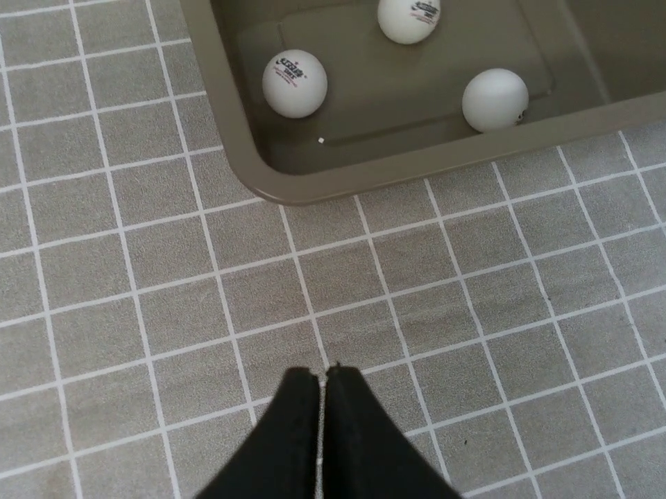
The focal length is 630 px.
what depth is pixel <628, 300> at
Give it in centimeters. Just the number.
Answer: 40
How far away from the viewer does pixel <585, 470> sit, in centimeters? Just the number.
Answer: 37
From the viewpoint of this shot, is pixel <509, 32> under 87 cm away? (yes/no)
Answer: Yes.
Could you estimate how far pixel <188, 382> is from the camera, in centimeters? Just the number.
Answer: 34
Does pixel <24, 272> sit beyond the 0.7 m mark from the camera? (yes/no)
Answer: No.
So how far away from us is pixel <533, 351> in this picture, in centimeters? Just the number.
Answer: 38
